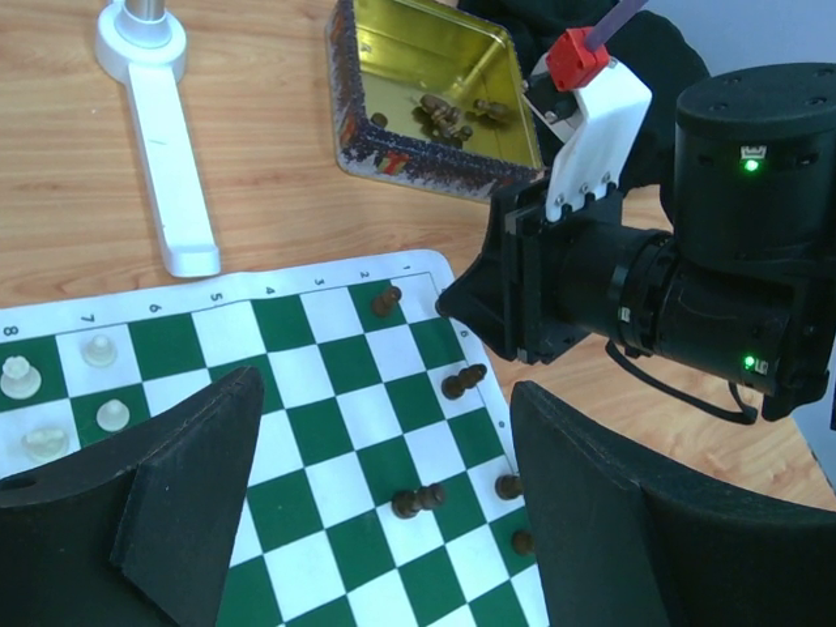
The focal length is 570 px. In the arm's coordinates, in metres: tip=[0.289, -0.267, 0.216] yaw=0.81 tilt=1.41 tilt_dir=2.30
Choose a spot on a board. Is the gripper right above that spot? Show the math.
Board: pixel (341, 564)
Going straight down, the gripper lands at: (230, 515)
Gap right in the picture ≈ 0.067 m
Gap up in the picture ≈ -0.021 m
Picture right, in the arm's axes = (cos(yaw), sin(yaw)) = (cos(0.81), sin(0.81)) = (0.689, 0.724)
Picture up, in the arm's axes = (-sin(yaw), cos(yaw)) = (-0.724, 0.689)
Move = gap right × picture right + gap up × picture up = 0.067 × (0.689, 0.724) + (-0.021) × (-0.724, 0.689) = (0.061, 0.034) m
Goal = tip + move = (0.289, -0.267) + (0.061, 0.034) = (0.350, -0.233) m
Distance to move = √(0.061² + 0.034²) = 0.070 m
Lined up (within 0.02 m)? 0.070 ≥ 0.02, so no
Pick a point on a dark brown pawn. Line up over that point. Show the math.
Dark brown pawn: pixel (460, 382)
Going straight down, the gripper lands at: (230, 515)
Gap right in the picture ≈ 0.138 m
Gap up in the picture ≈ 0.097 m
Picture right, in the arm's axes = (cos(yaw), sin(yaw)) = (cos(0.81), sin(0.81)) = (0.689, 0.724)
Picture up, in the arm's axes = (-sin(yaw), cos(yaw)) = (-0.724, 0.689)
Move = gap right × picture right + gap up × picture up = 0.138 × (0.689, 0.724) + 0.097 × (-0.724, 0.689) = (0.025, 0.167) m
Goal = tip + move = (0.289, -0.267) + (0.025, 0.167) = (0.314, -0.100) m
Distance to move = √(0.025² + 0.167²) = 0.169 m
Already lined up (within 0.02 m)? 0.169 ≥ 0.02, so no
